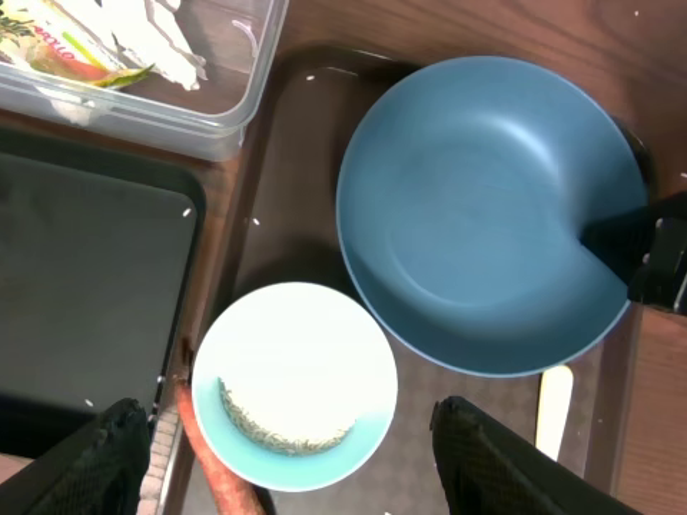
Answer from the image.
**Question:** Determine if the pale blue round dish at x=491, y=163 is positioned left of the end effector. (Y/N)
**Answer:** N

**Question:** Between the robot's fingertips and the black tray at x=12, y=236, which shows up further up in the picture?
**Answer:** the black tray at x=12, y=236

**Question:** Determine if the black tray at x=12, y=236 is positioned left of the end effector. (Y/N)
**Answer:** Y

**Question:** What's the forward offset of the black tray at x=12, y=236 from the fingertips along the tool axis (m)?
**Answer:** ~0.214 m

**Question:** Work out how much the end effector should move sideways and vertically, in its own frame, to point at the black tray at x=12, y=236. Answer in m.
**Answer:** 0.184 m to the left, then 0.051 m down

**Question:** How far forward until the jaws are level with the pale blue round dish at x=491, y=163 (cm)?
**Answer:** ~26.5 cm

